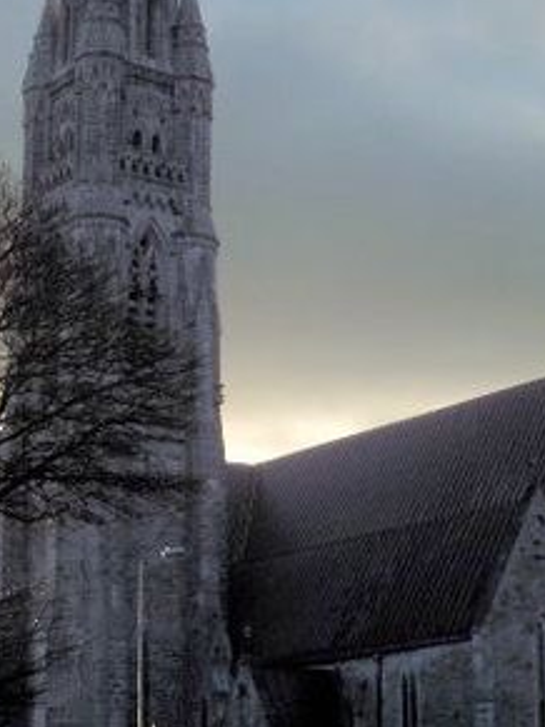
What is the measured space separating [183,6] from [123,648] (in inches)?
1028

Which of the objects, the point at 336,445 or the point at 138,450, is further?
the point at 336,445

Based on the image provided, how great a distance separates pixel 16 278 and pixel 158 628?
3048cm

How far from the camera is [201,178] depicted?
232 ft

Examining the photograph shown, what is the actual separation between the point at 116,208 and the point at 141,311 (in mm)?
3899

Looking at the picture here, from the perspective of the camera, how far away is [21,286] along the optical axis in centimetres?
3604

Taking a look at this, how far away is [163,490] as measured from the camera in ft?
124

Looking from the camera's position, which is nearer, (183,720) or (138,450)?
(138,450)

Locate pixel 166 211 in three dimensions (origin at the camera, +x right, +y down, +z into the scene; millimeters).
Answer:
(-4041, -5797, 69703)

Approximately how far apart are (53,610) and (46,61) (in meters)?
23.6

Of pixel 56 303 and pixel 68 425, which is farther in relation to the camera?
pixel 68 425

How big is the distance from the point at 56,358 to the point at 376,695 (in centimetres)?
2469

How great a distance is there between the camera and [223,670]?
61714 millimetres

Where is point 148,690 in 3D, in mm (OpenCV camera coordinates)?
(-4168, 11041, 63014)

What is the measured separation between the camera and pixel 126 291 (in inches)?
2578

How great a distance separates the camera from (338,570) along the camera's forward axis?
62828 millimetres

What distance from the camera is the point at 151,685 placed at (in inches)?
2488

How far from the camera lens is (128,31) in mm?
71626

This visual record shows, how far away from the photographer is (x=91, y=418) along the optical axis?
1439 inches

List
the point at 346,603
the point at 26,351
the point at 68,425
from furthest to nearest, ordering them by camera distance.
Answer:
the point at 346,603, the point at 68,425, the point at 26,351

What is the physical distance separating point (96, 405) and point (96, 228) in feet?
101

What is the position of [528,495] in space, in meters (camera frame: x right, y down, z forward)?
(7.83, 4.04, 56.19)

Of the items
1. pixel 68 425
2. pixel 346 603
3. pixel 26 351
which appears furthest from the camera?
pixel 346 603
